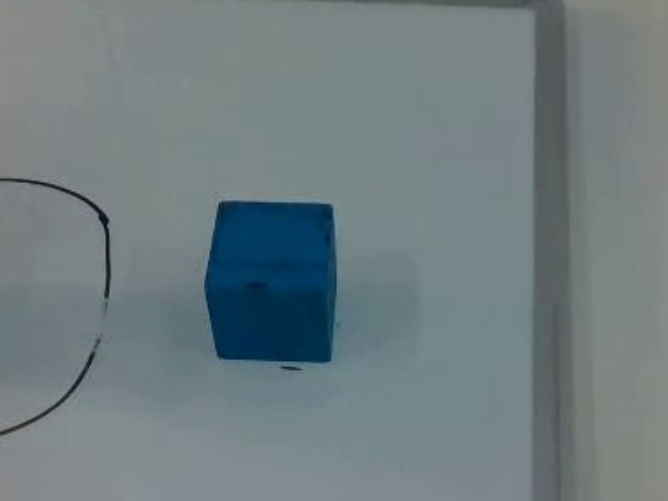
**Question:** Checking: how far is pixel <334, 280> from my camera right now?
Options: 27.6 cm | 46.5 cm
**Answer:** 46.5 cm

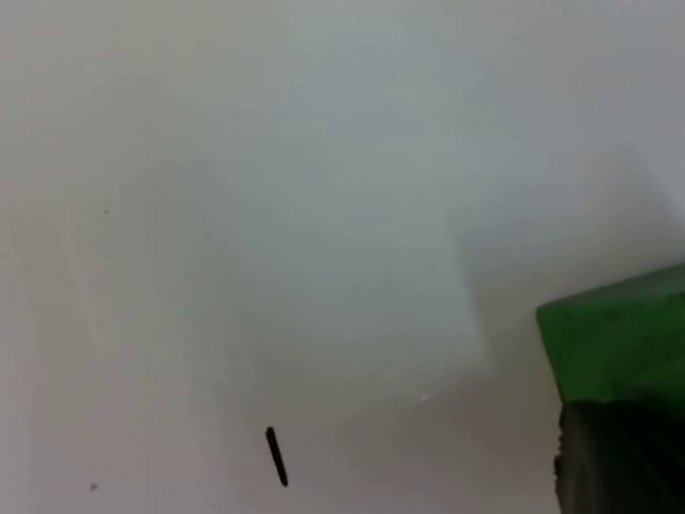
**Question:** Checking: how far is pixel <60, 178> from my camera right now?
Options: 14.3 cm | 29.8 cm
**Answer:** 14.3 cm

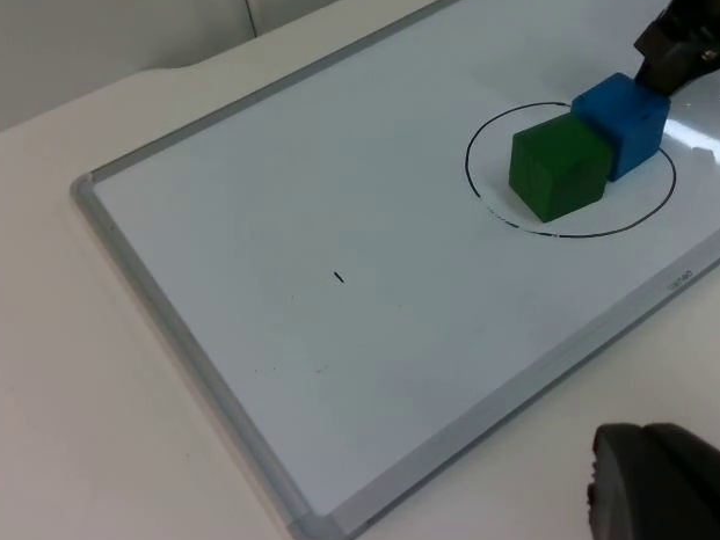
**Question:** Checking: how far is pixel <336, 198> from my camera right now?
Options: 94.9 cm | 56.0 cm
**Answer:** 56.0 cm

